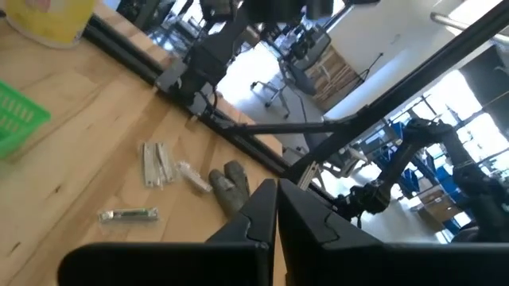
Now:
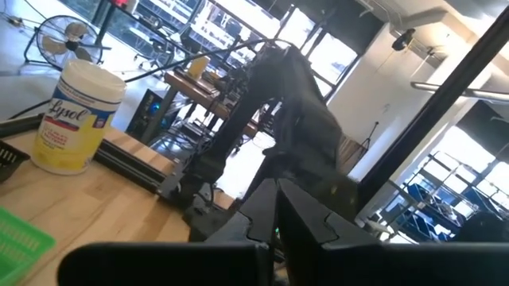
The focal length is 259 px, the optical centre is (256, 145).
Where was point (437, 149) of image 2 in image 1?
[430, 92]
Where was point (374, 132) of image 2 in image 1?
[375, 63]
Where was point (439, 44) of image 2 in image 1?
out of view
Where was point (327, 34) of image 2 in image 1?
out of view
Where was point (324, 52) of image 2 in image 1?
out of view
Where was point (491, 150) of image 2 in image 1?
[482, 100]
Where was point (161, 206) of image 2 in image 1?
[160, 99]
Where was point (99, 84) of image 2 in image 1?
out of view
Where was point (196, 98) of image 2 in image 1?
out of view
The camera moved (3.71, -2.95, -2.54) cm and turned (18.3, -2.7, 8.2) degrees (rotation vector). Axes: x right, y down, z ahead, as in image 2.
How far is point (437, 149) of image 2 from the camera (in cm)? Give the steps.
Same point in image 1: (430, 92)
Lens distortion: small
With the camera's turn undone = (430, 92) rotated by (-18.3, 2.7, -8.2) degrees = (439, 150)
Parallax in x = 439 - 437 = 2 px, too small to triangulate
Estimated depth ≈ 439.3 cm
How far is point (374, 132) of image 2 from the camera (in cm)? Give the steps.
Same point in image 1: (375, 63)
Lens distortion: small
With the camera's turn undone = (375, 63) rotated by (-18.3, 2.7, -8.2) degrees = (376, 131)
Parallax in x = 376 - 374 = 2 px, too small to triangulate
Estimated depth ≈ 461.7 cm
